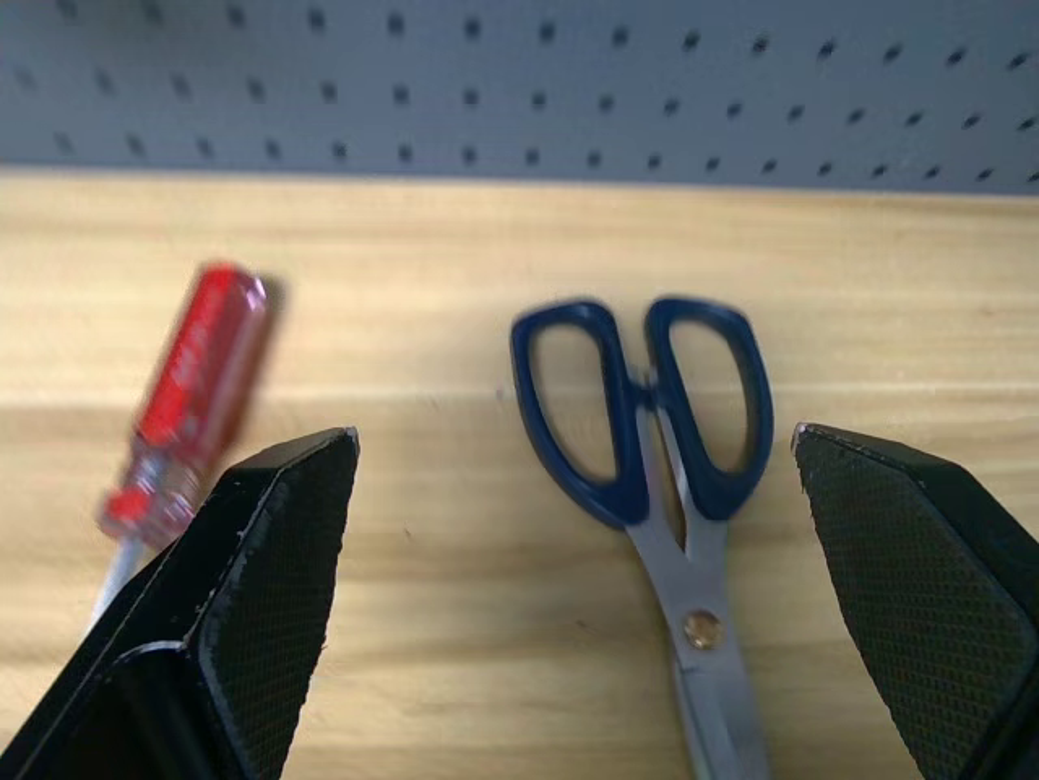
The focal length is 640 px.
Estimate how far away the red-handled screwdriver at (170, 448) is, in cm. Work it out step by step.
Physical size: about 2.2 cm
Endpoints: (135, 433), (212, 466)
Size in the image = sqrt((212 - 135)^2 + (466 - 433)^2) = 84 px
Depth = focal length * physical size / size in the image = 640 * 2.2 / 84 = 16.8 cm
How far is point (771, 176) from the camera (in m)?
0.263
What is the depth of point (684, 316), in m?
0.219
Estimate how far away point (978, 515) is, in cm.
6.8
